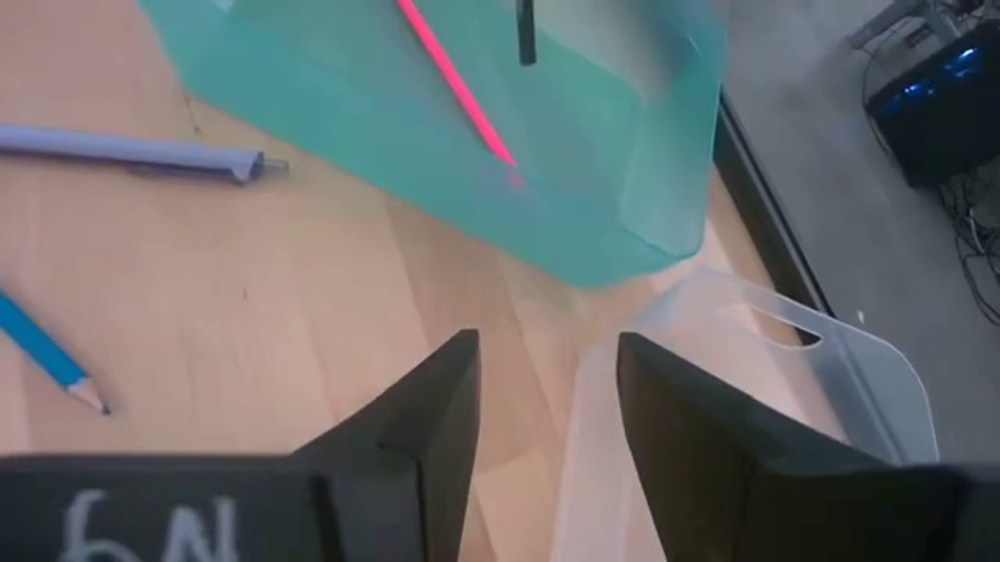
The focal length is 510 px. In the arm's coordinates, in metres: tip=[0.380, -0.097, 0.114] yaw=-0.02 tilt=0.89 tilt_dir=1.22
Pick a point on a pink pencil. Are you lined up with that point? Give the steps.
Pink pencil: at (453, 71)
Where the gripper would land if lowered straight down: (413, 446)
Offset right in the image ≈ 0.003 m
Offset up in the image ≈ 0.206 m
Image right, in the arm's axes = (cos(yaw), sin(yaw)) = (cos(-0.02), sin(-0.02)) = (1.000, -0.020)
Image up, in the arm's axes = (-sin(yaw), cos(yaw)) = (0.020, 1.000)
Move = offset right × image right + offset up × image up = 0.003 × (1.000, -0.020) + 0.206 × (0.020, 1.000) = (0.007, 0.206) m
New position = tip + move = (0.380, -0.097) + (0.007, 0.206) = (0.387, 0.109) m
Length of the move = √(0.007² + 0.206²) = 0.206 m
Lined up (within 0.02 m)? 0.206 ≥ 0.02, so no
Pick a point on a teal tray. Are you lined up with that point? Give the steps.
Teal tray: at (314, 67)
Where the gripper would land if lowered straight down: (413, 446)
Offset right in the image ≈ -0.064 m
Offset up in the image ≈ 0.122 m
Image right, in the arm's axes = (cos(yaw), sin(yaw)) = (cos(-0.02), sin(-0.02)) = (1.000, -0.020)
Image up, in the arm's axes = (-sin(yaw), cos(yaw)) = (0.020, 1.000)
Move = offset right × image right + offset up × image up = -0.064 × (1.000, -0.020) + 0.122 × (0.020, 1.000) = (-0.062, 0.123) m
New position = tip + move = (0.380, -0.097) + (-0.062, 0.123) = (0.318, 0.026) m
Length of the move = √((-0.062)² + 0.123²) = 0.138 m
Lined up (within 0.02 m)? 0.138 ≥ 0.02, so no
